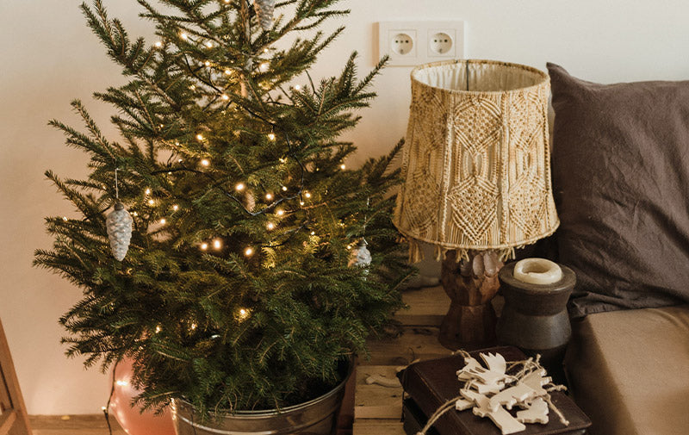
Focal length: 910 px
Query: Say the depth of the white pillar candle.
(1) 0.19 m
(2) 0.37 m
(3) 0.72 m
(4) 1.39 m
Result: 4
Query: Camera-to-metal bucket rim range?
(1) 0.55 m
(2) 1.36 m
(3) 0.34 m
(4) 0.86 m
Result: 2
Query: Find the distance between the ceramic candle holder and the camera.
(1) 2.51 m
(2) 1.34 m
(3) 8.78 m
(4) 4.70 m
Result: 2
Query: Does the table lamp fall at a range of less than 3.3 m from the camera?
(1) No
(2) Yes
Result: 2
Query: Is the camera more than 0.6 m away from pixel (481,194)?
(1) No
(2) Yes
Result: 2
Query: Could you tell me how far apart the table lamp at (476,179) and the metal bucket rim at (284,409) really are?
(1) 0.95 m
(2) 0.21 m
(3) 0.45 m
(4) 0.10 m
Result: 3
